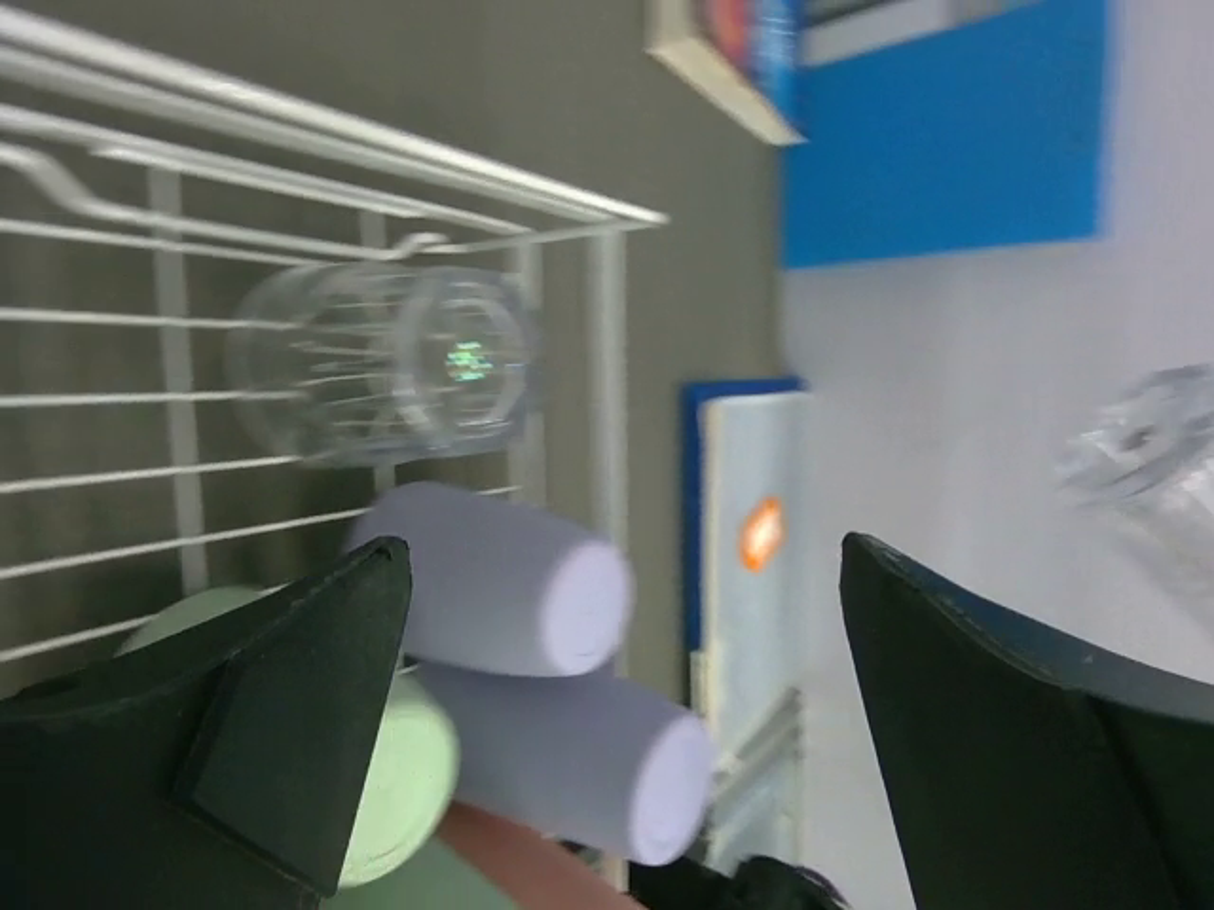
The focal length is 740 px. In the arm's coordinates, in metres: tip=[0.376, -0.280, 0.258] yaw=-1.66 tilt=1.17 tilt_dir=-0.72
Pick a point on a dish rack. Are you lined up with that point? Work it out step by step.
Dish rack: pixel (128, 143)
Going straight down, the gripper lands at: (141, 497)
Error right in the image ≈ -0.019 m
Error up in the image ≈ 0.123 m
Image right, in the arm's axes = (cos(yaw), sin(yaw)) = (cos(-1.66), sin(-1.66)) = (-0.089, -0.996)
Image up, in the arm's axes = (-sin(yaw), cos(yaw)) = (0.996, -0.089)
Move = error right × image right + error up × image up = -0.019 × (-0.089, -0.996) + 0.123 × (0.996, -0.089) = (0.124, 0.008) m
Target = tip + move = (0.376, -0.280) + (0.124, 0.008) = (0.500, -0.272) m
Distance to move = √(0.124² + 0.008²) = 0.124 m
Lined up (within 0.02 m)? 0.124 ≥ 0.02, so no
